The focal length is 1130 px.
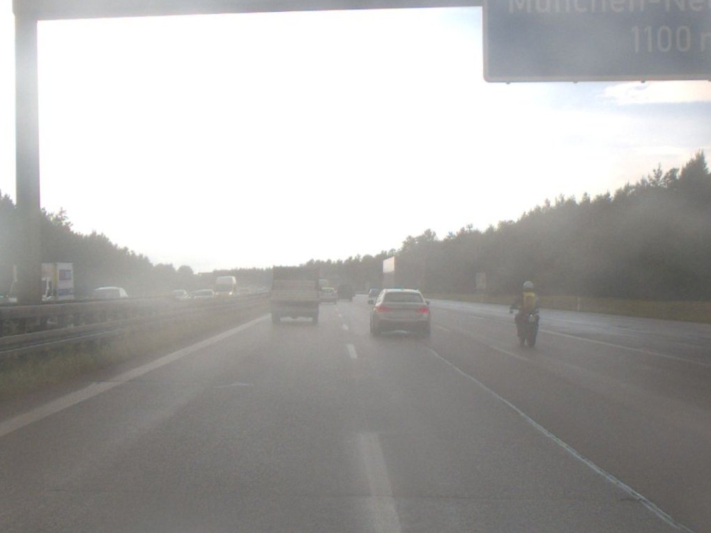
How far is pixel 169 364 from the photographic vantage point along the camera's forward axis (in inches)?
900

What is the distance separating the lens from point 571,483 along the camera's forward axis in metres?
9.20

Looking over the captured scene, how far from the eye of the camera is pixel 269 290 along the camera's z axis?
4520 centimetres

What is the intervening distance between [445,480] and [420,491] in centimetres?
70

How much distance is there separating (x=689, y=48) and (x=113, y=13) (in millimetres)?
11557

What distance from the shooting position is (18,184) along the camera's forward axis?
22.7 meters

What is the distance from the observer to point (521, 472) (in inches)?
380

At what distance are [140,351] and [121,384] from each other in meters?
6.94

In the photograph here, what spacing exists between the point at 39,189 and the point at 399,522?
1714cm

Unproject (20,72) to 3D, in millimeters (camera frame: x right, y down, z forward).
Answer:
(-6782, -3744, 22788)

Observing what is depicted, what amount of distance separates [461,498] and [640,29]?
52.4 feet

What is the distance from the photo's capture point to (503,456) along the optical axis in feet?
35.2

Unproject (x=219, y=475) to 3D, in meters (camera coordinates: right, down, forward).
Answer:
(-1.14, 1.66, 9.38)

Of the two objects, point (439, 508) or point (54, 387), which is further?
point (54, 387)

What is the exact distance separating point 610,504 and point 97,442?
17.8 ft

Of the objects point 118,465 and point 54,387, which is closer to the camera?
point 118,465

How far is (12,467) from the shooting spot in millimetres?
9701

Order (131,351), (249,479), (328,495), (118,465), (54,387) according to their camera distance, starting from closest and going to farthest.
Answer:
1. (328,495)
2. (249,479)
3. (118,465)
4. (54,387)
5. (131,351)

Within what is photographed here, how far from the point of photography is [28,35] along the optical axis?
896 inches

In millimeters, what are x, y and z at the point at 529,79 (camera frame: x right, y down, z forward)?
(3463, -3537, 22476)

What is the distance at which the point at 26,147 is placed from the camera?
903 inches

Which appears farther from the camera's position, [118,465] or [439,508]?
[118,465]

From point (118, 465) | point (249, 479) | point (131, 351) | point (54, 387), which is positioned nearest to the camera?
point (249, 479)
